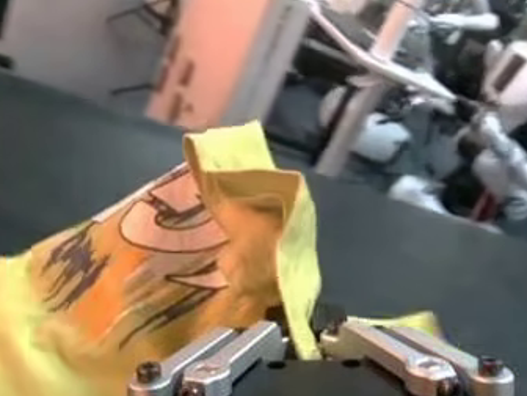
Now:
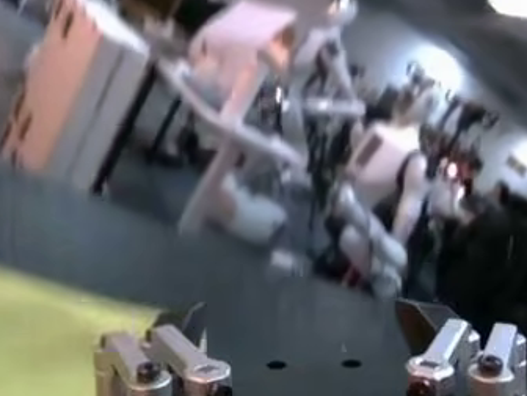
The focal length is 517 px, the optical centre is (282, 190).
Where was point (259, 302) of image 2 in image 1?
[479, 268]
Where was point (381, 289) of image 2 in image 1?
[514, 212]
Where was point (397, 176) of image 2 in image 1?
out of view
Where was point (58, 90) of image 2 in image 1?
[224, 42]
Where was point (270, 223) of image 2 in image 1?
[393, 141]
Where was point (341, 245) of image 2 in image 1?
[474, 169]
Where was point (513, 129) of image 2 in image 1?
out of view
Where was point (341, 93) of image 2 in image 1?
[472, 4]
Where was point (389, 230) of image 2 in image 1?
out of view
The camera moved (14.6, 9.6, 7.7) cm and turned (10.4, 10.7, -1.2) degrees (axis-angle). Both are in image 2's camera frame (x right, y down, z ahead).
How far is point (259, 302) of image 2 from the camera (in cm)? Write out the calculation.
Same point in image 1: (479, 268)
Lens distortion: small
Without the rotation = (479, 268) rotated by (-10.4, -10.7, 1.2) degrees = (378, 364)
Shift in x = 378 - 259 = 119 px
Pixels from centre = 378 - 282 = 96 px
Depth = (focal length * move right - pixels from centre * move ahead) / shift = (517 * 14.6 - 96 * 7.7) / 119 = (7548.2 - 739.2) / 119 = 6809 / 119 = 57.2 cm
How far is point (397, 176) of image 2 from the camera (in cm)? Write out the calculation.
Same point in image 1: out of view, so can't triangulate
Depth ~ 200.7 cm
